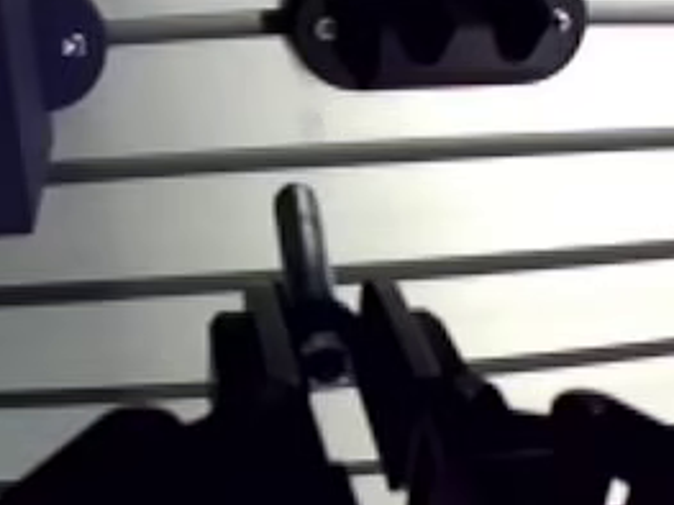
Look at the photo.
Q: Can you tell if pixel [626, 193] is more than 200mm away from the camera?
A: Yep
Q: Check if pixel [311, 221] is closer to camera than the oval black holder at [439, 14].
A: Yep
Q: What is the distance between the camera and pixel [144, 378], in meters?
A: 0.386m
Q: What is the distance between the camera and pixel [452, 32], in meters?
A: 0.297m
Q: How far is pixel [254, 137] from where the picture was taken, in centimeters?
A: 34.3cm
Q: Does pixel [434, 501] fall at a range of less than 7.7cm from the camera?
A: Nope
